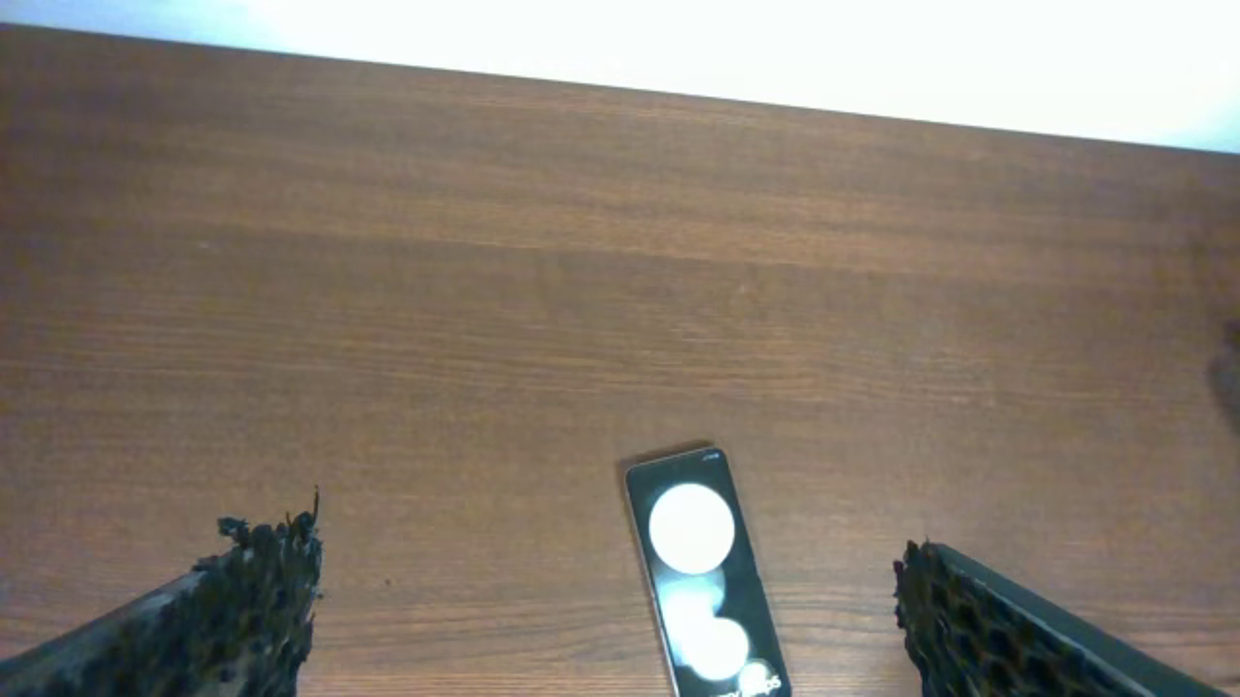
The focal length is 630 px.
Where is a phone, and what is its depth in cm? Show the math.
Position in the image: (717, 626)
Endpoints: (653, 596), (756, 568)
Apparent span = √((756 - 653)² + (596 - 568)²) = 107 px
Actual span ≈ 7.0 cm
Distance from the camera = focal length × actual span / apparent span = 630 × 7.0 / 107 = 41.2 cm
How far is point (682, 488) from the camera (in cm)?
41.7
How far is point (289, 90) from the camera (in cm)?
46.9
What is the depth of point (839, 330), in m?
0.476
